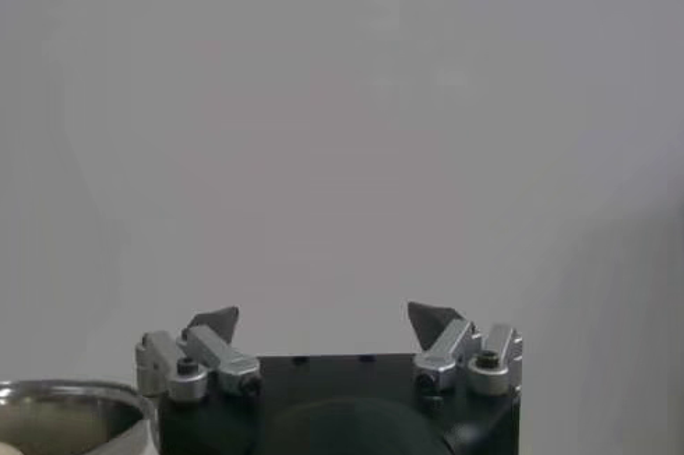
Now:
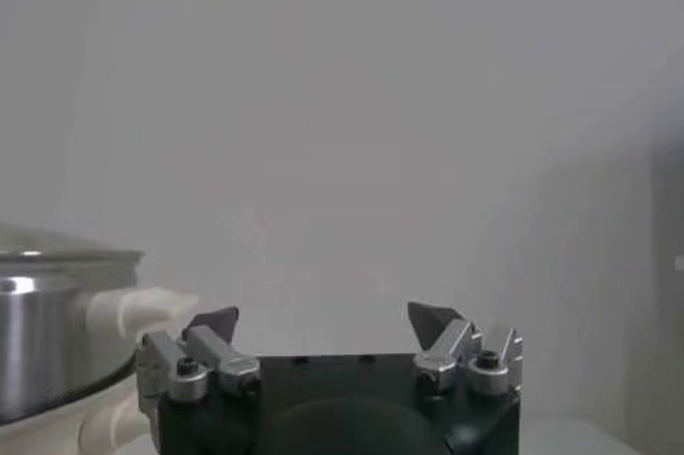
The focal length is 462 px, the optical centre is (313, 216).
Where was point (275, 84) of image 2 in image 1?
[284, 164]
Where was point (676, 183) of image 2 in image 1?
out of view
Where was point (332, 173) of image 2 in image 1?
[346, 253]
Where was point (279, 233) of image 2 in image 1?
[295, 317]
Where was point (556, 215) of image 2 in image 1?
[582, 287]
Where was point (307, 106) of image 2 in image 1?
[318, 186]
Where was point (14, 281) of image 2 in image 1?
out of view
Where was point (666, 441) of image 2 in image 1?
out of view
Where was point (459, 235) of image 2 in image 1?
[481, 312]
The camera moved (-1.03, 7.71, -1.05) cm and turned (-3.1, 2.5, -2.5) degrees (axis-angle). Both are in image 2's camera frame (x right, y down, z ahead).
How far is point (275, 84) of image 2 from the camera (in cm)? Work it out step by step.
Match in image 1: (284, 164)
Lens distortion: small
Without the rotation = (284, 164) rotated by (3.1, -2.5, 2.5) degrees = (266, 137)
Shift in y = 137 - 84 = 53 px
Pixels from centre = 137 - 216 = -79 px
Depth = (focal length * move down - pixels from centre * move ahead) / shift = (462 * 7.71 - (-79) * (-1.05)) / 53 = (3562.02 - 82.95) / 53 = 3479.07 / 53 = 65.6 cm
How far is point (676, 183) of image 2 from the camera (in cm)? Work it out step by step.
Match in image 1: out of view, so can't triangulate
Depth ≈ 64.0 cm
